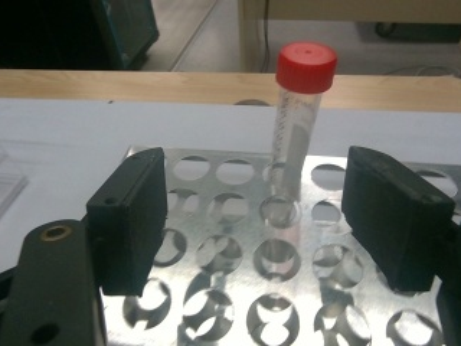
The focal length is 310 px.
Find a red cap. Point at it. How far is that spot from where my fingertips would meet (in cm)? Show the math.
Where the fingertips would meet: pixel (257, 191), depth ~ 11.2 cm
Red cap: pixel (306, 58), depth ~ 11.1 cm
Ahead = object depth - fingertip depth = 11.1 - 11.2 = -0.1 cm
Right of the fingertips ~ 1.7 cm
Down from the fingertips ~ -4.7 cm
Distance = sqrt(ahead**2 + right**2 + down**2) = sqrt((-0.1)**2 + 1.7**2 + (-4.7)**2) = 5.0 cm
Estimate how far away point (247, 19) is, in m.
1.407
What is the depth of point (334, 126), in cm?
29.2
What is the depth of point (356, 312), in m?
0.108
